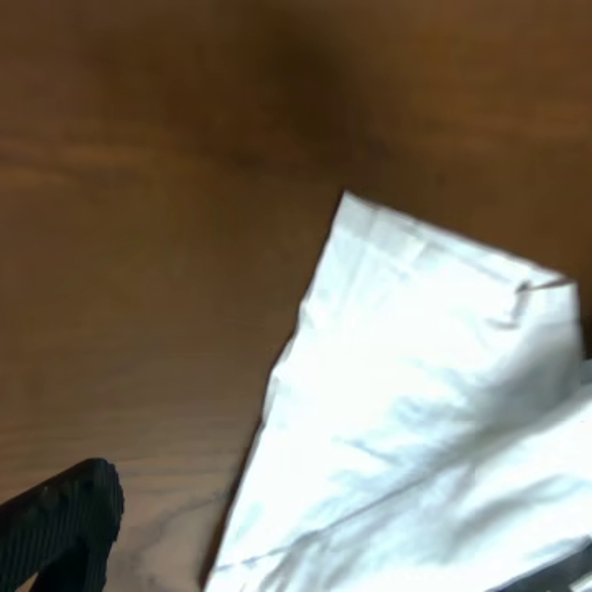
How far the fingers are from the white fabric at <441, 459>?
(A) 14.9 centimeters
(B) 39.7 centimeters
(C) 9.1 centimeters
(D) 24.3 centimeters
D
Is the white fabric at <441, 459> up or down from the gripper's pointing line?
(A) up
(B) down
B
